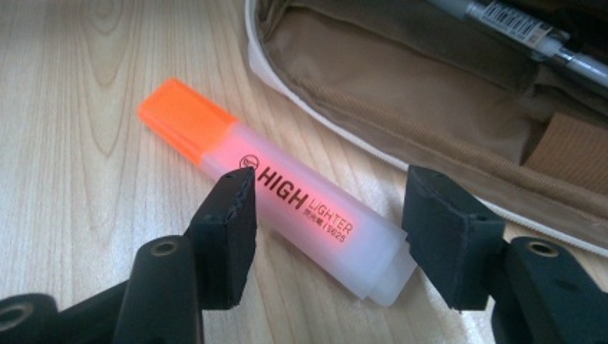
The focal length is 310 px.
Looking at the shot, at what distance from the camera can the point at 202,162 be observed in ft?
0.392

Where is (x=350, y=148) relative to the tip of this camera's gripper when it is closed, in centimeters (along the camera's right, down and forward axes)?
(1.0, -1.6, 1.4)

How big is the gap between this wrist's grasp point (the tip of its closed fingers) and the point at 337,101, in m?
0.039

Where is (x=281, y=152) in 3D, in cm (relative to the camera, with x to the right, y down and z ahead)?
(-0.8, -0.7, 11.4)

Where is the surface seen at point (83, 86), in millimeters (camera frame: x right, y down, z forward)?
(-107, -41, 151)

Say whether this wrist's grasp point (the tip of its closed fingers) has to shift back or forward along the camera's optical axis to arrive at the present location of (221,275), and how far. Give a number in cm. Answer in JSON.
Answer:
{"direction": "back", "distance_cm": 4.4}

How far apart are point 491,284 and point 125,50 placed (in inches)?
7.16

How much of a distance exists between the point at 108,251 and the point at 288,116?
0.088 meters

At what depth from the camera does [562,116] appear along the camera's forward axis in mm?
109

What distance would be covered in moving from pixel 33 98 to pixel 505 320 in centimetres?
20.4

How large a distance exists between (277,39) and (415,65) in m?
0.062

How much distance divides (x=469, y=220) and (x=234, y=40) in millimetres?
136

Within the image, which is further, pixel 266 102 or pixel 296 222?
pixel 266 102

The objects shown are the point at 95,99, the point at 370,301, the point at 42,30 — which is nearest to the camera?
the point at 370,301

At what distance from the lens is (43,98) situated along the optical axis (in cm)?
15.0

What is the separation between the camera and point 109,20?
0.551 feet

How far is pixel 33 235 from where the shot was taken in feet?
0.401

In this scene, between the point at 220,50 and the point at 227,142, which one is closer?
the point at 227,142

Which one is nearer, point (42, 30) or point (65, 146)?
point (65, 146)

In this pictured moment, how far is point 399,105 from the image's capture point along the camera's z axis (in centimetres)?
12.7

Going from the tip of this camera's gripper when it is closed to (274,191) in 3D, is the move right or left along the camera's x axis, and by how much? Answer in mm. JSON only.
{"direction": "left", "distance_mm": 19}

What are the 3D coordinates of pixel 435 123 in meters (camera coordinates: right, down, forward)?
(0.052, -0.019, 0.123)

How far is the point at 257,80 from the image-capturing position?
0.473 feet

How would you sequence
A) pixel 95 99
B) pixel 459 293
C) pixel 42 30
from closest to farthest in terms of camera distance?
pixel 459 293
pixel 95 99
pixel 42 30

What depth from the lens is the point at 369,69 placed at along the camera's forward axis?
0.443 ft

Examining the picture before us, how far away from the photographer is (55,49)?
16.3cm

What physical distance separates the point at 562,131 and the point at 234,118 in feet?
0.388
